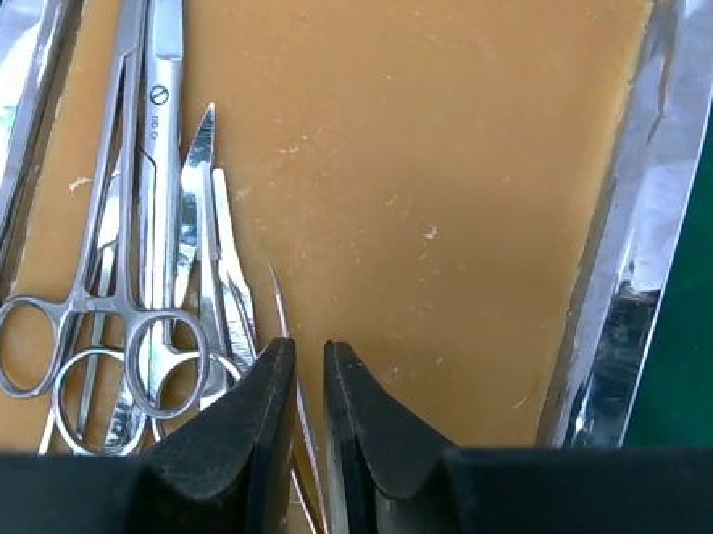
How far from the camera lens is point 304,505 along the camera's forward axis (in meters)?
0.174

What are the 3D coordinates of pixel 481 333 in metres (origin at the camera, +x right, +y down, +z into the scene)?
(0.034, 0.018, 0.175)

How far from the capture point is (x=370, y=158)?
176 mm

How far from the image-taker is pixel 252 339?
6.77 inches

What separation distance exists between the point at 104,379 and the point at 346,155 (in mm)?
91

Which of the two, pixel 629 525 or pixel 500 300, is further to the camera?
pixel 500 300

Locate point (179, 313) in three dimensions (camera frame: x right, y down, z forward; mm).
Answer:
(-47, 12, 166)

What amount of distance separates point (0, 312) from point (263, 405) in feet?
0.366

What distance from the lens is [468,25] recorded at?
0.579 feet

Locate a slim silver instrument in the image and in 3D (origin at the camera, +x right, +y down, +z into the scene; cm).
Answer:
[316, 500], at (-1.1, 6.4, 17.4)

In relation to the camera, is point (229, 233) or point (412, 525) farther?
point (229, 233)

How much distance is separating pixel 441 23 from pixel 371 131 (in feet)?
0.116

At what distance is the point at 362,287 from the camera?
175 millimetres

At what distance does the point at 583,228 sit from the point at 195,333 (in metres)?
0.107

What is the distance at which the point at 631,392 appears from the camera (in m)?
0.165

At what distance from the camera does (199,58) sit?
17.5 cm

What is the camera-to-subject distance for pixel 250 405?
0.098 metres

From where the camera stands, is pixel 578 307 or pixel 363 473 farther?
pixel 578 307
